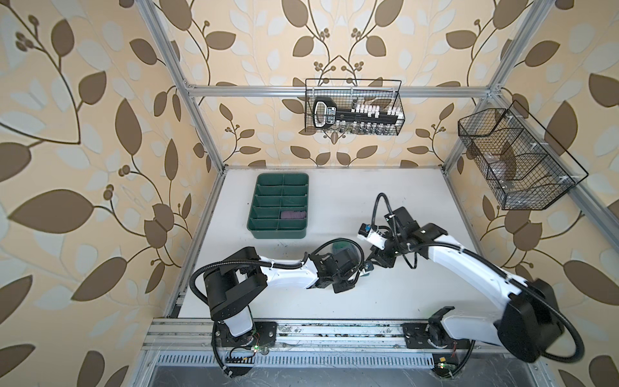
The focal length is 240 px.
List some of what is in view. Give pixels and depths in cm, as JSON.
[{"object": "purple sock", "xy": [286, 214], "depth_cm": 98.2}, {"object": "green divided tray", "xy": [280, 192], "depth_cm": 104.8}, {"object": "aluminium front rail", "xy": [162, 334], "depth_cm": 76.6}, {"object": "side wire basket", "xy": [526, 169], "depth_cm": 73.7}]
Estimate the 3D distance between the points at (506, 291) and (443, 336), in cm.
30.7
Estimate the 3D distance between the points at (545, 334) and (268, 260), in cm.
52.5
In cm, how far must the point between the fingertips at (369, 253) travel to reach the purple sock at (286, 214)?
37.0
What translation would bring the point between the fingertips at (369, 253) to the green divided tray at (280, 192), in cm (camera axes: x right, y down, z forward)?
-34.8, -21.3, 22.6
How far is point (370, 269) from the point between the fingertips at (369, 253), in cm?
8.5
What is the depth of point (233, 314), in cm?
48.6
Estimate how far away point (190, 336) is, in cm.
76.4
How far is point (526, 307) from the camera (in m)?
0.402
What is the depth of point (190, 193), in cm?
99.8
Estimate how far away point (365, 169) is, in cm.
122.0
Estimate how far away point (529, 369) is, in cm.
70.1
